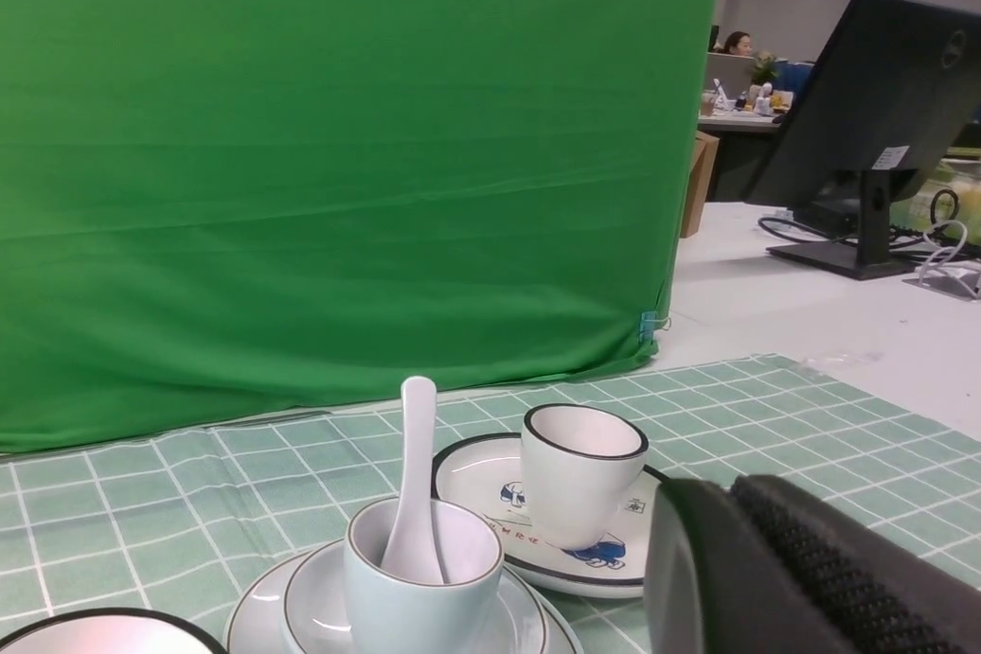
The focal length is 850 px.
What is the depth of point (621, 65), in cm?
72.6
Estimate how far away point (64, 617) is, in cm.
37.9
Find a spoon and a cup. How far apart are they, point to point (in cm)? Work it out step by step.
Spoon: at (409, 560), depth ≈ 41.7 cm
Cup: at (581, 444), depth ≈ 56.1 cm
Gap across the image ≈ 12.2 cm
Depth gap = 56.1 − 41.7 = 14.4 cm
Distance = √(gap across the image² + depth gap²) = √(12.2² + 14.4²) = 18.9 cm
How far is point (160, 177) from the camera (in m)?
0.587
